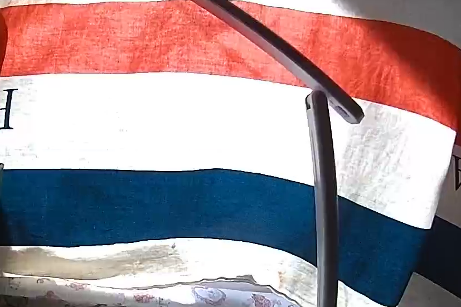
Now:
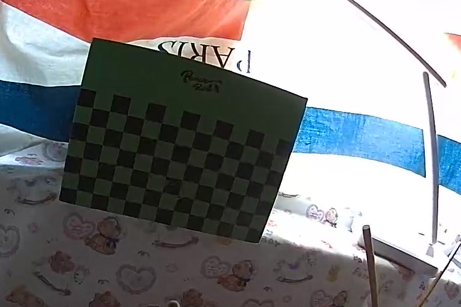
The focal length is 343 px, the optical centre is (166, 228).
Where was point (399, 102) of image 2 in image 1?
[278, 147]
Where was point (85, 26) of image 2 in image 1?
out of view
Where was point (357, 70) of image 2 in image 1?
[194, 98]
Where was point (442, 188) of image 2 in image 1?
[344, 287]
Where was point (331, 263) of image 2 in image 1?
out of view
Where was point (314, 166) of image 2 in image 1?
[121, 261]
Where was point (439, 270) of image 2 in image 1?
out of view
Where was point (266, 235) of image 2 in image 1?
out of view
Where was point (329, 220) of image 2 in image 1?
out of view
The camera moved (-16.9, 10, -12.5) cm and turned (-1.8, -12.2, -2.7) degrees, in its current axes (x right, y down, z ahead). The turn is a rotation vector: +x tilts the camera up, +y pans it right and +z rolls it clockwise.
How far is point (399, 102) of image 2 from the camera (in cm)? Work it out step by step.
In image 1: (278, 147)
Lens distortion: too large to triangulate
Depth by eye ≈ 36.0 cm
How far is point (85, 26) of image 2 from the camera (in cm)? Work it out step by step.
In image 1: out of view, so can't triangulate
Depth by eye ≈ 27.6 cm
